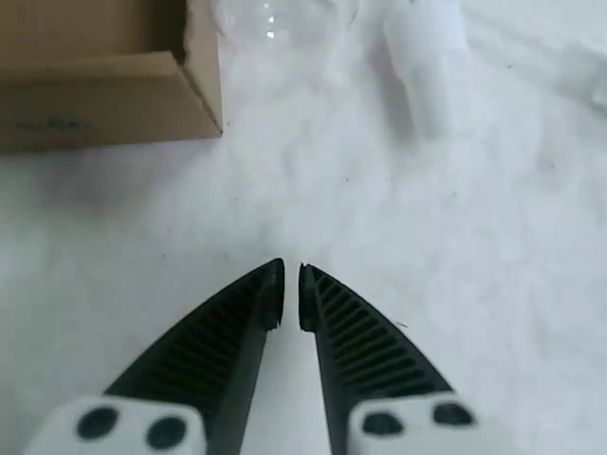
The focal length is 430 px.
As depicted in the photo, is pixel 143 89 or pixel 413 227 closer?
pixel 143 89

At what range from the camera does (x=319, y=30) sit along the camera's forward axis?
14.8 cm

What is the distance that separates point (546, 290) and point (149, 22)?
0.163 metres

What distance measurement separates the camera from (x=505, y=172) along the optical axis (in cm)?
14.9

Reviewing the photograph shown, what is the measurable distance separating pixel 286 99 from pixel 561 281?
0.113 metres

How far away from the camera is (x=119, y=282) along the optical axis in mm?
142

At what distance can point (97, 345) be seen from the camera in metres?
0.141

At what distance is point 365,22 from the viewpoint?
150 mm

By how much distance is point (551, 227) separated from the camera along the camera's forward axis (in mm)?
148

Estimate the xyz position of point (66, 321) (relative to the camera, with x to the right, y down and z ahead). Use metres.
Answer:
(-0.082, 0.031, 0.141)

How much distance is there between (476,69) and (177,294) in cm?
12.8

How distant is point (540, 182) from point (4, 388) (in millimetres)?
193

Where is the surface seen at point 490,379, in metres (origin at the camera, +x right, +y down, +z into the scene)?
(0.059, 0.051, 0.144)

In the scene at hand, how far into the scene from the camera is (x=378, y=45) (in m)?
0.150

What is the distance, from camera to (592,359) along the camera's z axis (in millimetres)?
146

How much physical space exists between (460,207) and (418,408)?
8.6 centimetres

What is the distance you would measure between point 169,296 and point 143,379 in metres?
0.058

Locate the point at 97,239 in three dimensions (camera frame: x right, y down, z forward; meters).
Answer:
(-0.072, 0.004, 0.143)

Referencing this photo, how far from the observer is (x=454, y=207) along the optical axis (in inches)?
5.81

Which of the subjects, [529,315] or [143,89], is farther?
[529,315]

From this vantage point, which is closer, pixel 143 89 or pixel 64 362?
pixel 143 89
